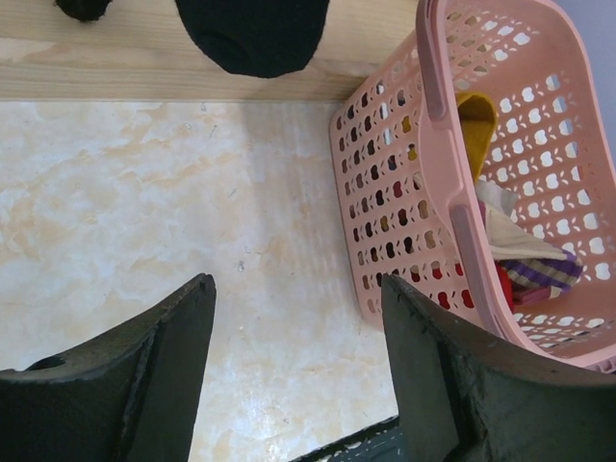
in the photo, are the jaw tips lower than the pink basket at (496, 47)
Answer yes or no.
Yes.
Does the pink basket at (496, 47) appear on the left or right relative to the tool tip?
Right.
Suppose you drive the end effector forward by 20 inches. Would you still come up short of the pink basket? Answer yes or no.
No.
